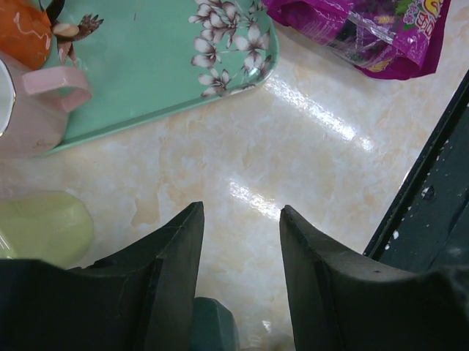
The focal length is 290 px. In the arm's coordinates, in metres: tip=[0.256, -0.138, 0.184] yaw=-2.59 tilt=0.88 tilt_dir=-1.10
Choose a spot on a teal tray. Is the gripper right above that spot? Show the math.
Teal tray: pixel (160, 58)
Spot straight below the gripper: (227, 194)
Offset right in the image ≈ -0.070 m
Offset up in the image ≈ 0.145 m
Image right, in the arm's axes = (cos(yaw), sin(yaw)) = (cos(-2.59), sin(-2.59)) = (-0.852, -0.524)
Image up, in the arm's axes = (-sin(yaw), cos(yaw)) = (0.524, -0.852)
Move = offset right × image right + offset up × image up = -0.070 × (-0.852, -0.524) + 0.145 × (0.524, -0.852) = (0.136, -0.087) m
Target = tip + move = (0.256, -0.138) + (0.136, -0.087) = (0.392, -0.225) m
Length of the move = √(0.136² + (-0.087)²) = 0.161 m
Lined up (within 0.02 m)? 0.161 ≥ 0.02, so no
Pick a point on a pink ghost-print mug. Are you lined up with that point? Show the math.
Pink ghost-print mug: pixel (34, 111)
Spot straight below the gripper: (227, 194)
Offset right in the image ≈ -0.144 m
Offset up in the image ≈ 0.069 m
Image right, in the arm's axes = (cos(yaw), sin(yaw)) = (cos(-2.59), sin(-2.59)) = (-0.852, -0.524)
Image up, in the arm's axes = (-sin(yaw), cos(yaw)) = (0.524, -0.852)
Move = offset right × image right + offset up × image up = -0.144 × (-0.852, -0.524) + 0.069 × (0.524, -0.852) = (0.159, 0.017) m
Target = tip + move = (0.256, -0.138) + (0.159, 0.017) = (0.415, -0.121) m
Length of the move = √(0.159² + 0.017²) = 0.160 m
Lined up (within 0.02 m)? 0.160 ≥ 0.02, so no
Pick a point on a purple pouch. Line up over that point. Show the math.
Purple pouch: pixel (391, 38)
Spot straight below the gripper: (227, 194)
Offset right in the image ≈ 0.152 m
Offset up in the image ≈ 0.148 m
Image right, in the arm's axes = (cos(yaw), sin(yaw)) = (cos(-2.59), sin(-2.59)) = (-0.852, -0.524)
Image up, in the arm's axes = (-sin(yaw), cos(yaw)) = (0.524, -0.852)
Move = offset right × image right + offset up × image up = 0.152 × (-0.852, -0.524) + 0.148 × (0.524, -0.852) = (-0.052, -0.206) m
Target = tip + move = (0.256, -0.138) + (-0.052, -0.206) = (0.204, -0.344) m
Length of the move = √((-0.052)² + (-0.206)²) = 0.212 m
Already lined up (within 0.02 m)? 0.212 ≥ 0.02, so no
